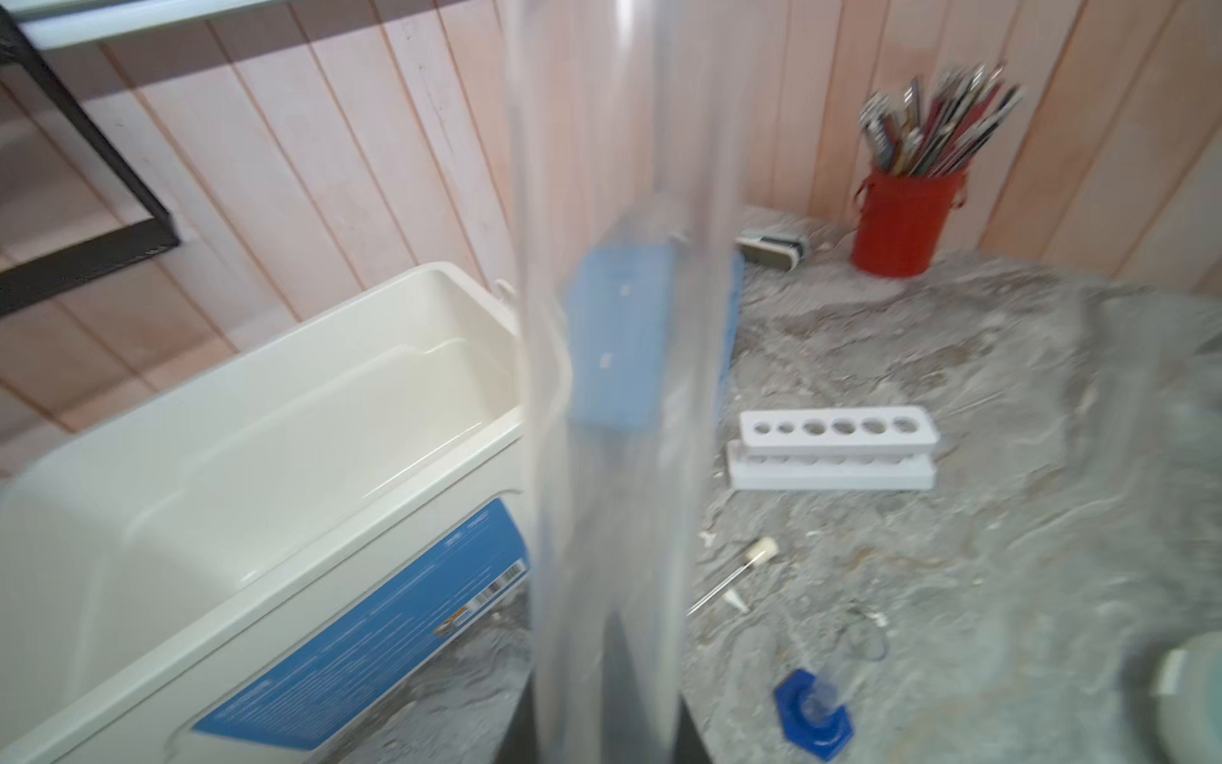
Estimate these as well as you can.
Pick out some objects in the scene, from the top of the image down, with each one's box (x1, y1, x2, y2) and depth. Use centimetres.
red bucket: [852, 169, 966, 278], 49.2 cm
white plastic bin: [0, 264, 526, 764], 38.5 cm
blue plastic object: [193, 499, 528, 751], 25.4 cm
blue hexagonal base: [775, 669, 854, 761], 25.1 cm

